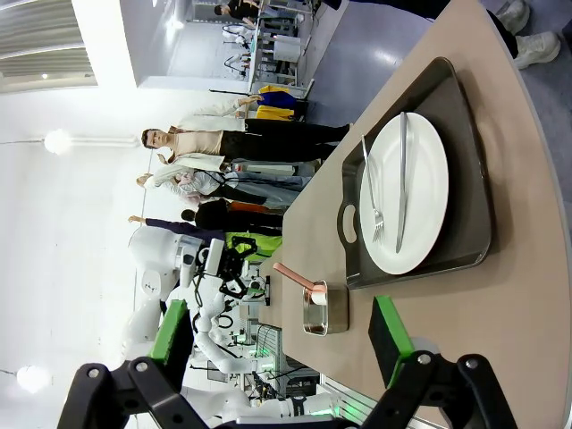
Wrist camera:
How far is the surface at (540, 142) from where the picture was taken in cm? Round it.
25
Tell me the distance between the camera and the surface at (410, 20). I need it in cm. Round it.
172
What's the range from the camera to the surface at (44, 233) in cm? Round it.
460
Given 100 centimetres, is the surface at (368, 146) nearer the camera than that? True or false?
true
